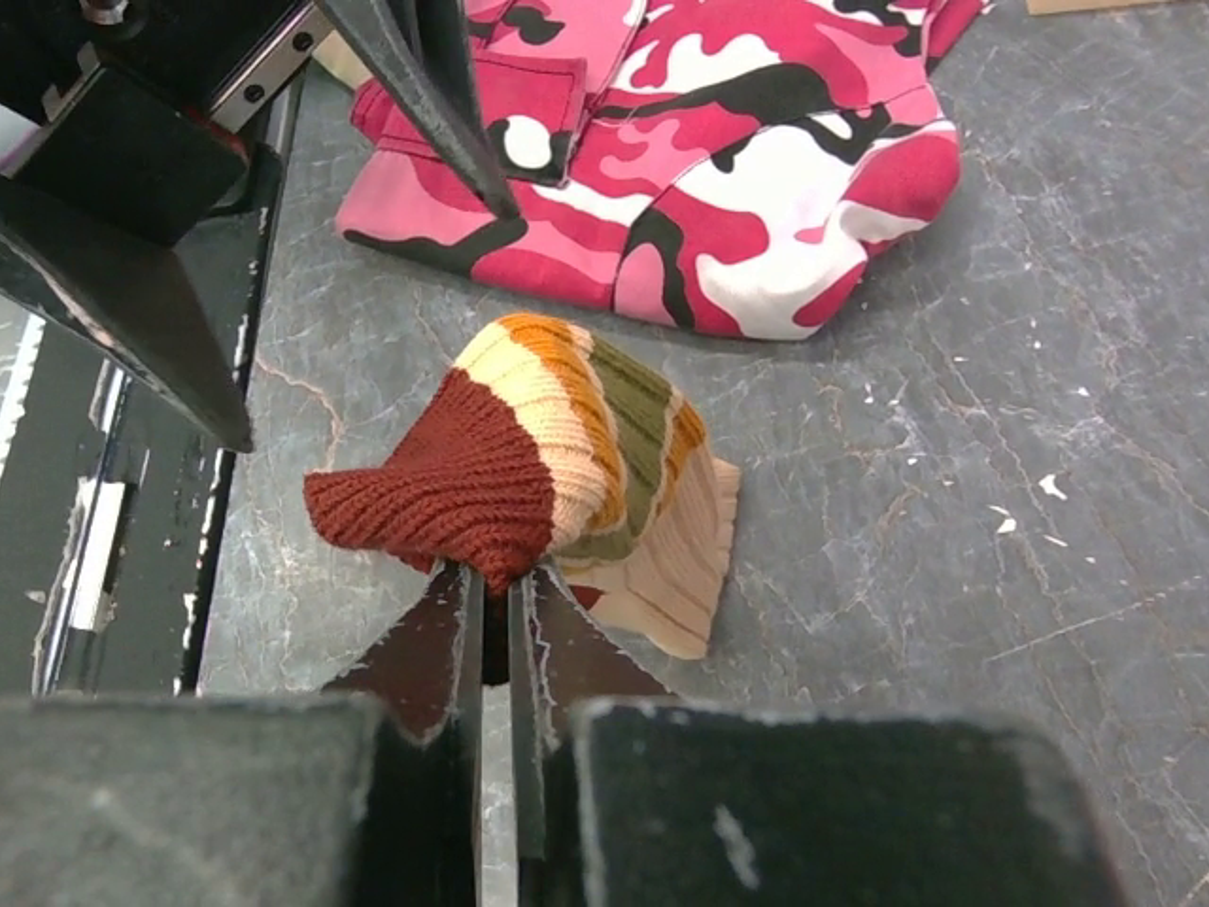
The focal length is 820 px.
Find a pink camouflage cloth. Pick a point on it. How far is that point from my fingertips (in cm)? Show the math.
Where the fingertips would meet: at (501, 548), depth: about 15.0 cm
Pink camouflage cloth: at (722, 133), depth: about 37.0 cm
Forward = object depth - fingertip depth = 37.0 - 15.0 = 22.0 cm
Right of the fingertips: about 9.8 cm
Down from the fingertips: about -16.4 cm
Total distance = sqrt(forward^2 + right^2 + down^2) = sqrt(22.0^2 + 9.8^2 + (-16.4)^2) = 29.1 cm
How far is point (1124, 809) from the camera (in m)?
0.276
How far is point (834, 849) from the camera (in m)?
0.030
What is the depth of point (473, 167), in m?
0.180
